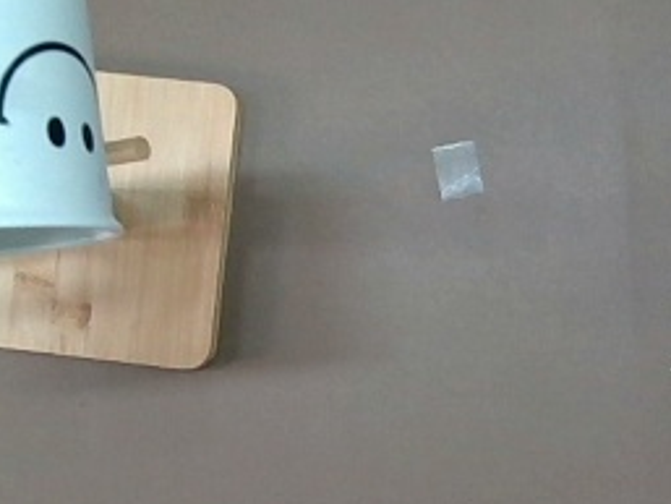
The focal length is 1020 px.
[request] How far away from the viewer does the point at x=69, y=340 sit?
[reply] about 59.2 centimetres
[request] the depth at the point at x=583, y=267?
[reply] about 55.4 centimetres
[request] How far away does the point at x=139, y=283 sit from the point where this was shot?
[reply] about 58.8 centimetres
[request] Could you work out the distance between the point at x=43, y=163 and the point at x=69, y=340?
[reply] about 29.9 centimetres
